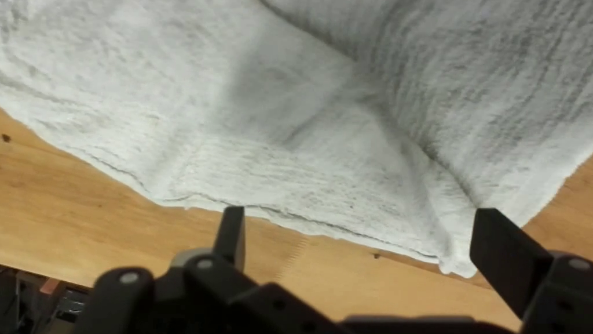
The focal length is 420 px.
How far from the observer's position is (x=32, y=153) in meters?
0.227

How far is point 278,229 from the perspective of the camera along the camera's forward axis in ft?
0.851

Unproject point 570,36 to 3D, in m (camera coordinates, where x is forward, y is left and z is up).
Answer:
(0.155, -0.097, 0.046)

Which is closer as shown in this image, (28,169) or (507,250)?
(507,250)

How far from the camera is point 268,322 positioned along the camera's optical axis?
85mm

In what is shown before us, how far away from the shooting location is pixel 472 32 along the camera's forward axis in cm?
15.6

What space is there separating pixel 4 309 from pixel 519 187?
2.308 meters

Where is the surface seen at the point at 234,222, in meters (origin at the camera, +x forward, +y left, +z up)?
(0.141, 0.021, -0.018)

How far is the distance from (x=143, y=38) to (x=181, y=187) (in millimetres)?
112

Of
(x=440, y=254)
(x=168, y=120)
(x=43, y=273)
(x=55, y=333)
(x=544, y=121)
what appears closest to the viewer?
(x=544, y=121)

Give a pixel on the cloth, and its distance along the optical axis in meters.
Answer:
(278, 103), 0.158 meters

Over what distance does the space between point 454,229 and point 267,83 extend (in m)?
0.124

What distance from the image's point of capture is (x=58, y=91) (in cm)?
17.6

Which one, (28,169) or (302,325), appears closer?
(302,325)

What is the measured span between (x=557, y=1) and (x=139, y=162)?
0.195 metres

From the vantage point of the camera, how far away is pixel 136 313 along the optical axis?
0.310ft

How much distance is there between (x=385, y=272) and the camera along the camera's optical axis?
11.17 inches

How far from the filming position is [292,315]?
0.088 meters
